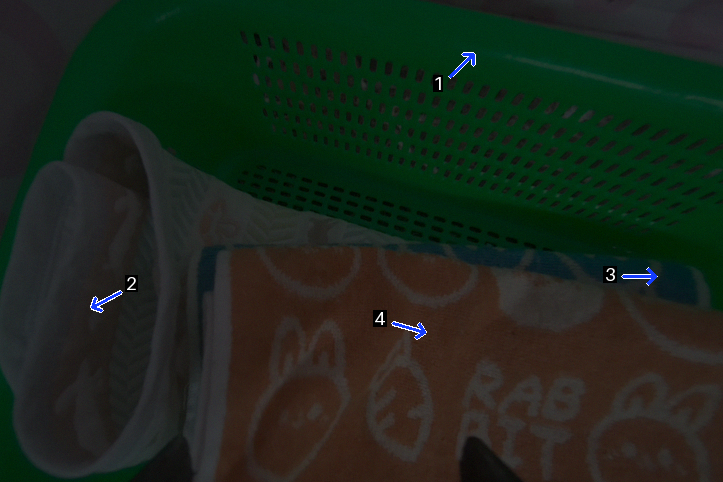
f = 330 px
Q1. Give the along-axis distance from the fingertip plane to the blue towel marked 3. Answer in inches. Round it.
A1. 3 inches

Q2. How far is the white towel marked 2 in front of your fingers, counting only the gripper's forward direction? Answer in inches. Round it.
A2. 2 inches

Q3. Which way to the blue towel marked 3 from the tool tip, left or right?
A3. right

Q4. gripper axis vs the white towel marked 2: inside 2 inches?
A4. no

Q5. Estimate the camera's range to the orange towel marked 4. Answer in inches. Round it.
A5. 6 inches

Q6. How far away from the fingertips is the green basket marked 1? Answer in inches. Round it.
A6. 6 inches

